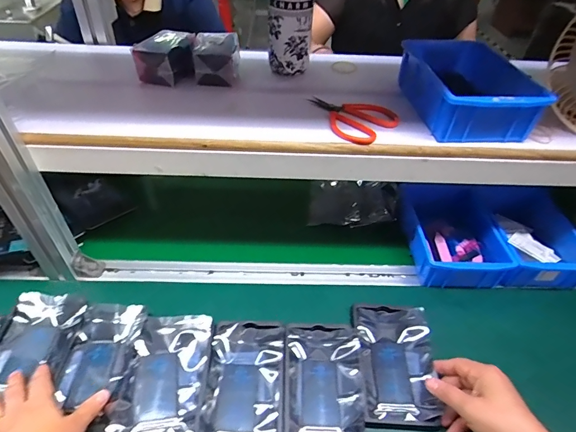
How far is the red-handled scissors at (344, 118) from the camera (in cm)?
51.3
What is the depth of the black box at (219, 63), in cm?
59.2
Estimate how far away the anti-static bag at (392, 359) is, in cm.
49.1
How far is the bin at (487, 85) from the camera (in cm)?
54.0
